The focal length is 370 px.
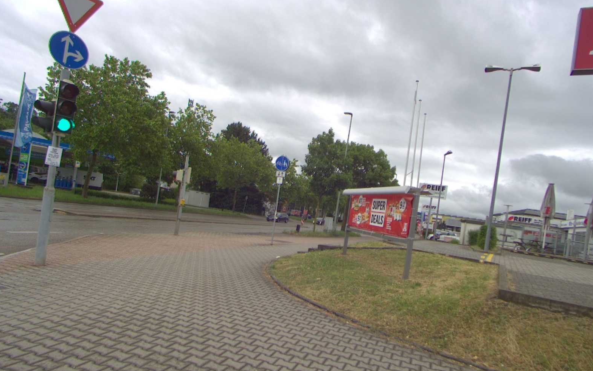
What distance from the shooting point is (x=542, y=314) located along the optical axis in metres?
4.58

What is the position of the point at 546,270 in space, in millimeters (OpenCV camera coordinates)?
(6991, 2295, 10311)

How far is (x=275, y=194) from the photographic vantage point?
227ft

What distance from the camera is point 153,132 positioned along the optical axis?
3133 cm

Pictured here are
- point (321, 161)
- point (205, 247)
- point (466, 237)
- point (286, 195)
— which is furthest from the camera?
point (286, 195)

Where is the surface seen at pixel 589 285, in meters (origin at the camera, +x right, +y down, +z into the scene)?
(6.36, 2.10, 7.99)

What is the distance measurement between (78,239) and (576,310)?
457 inches

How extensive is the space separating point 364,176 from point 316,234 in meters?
9.98

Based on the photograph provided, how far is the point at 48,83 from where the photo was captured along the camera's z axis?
33258 mm

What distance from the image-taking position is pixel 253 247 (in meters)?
13.0

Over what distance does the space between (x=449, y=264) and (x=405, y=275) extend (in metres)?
1.95

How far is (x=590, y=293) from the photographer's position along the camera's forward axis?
21.9 ft

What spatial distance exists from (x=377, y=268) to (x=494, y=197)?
9913 mm

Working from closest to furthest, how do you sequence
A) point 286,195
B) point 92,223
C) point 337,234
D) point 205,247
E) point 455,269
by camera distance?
point 455,269, point 205,247, point 92,223, point 337,234, point 286,195

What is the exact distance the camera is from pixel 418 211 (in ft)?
22.1

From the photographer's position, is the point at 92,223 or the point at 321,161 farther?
the point at 321,161

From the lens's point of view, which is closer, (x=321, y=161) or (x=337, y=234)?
(x=321, y=161)

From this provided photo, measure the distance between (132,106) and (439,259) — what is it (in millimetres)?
30451

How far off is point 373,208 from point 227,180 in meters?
51.2

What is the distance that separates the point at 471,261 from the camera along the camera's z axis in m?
9.68

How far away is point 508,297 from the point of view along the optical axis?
4935mm

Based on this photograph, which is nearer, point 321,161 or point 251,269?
point 251,269

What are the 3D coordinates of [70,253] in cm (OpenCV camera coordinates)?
(-485, 140, 793)
